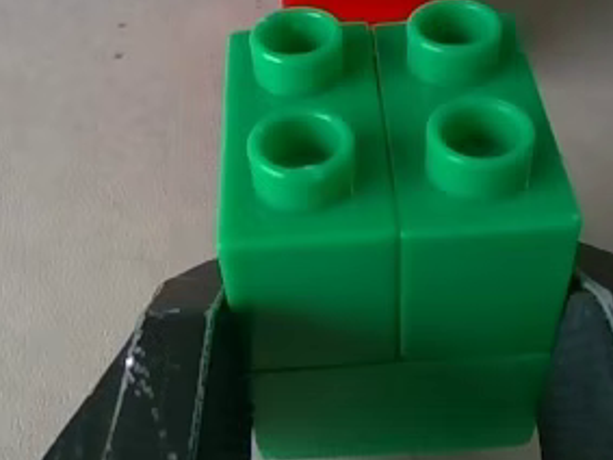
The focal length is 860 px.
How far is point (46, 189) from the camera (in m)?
0.139
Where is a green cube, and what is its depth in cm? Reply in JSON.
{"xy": [310, 226], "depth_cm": 7.7}
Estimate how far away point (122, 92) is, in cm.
15.5
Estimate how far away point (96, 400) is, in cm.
7.1
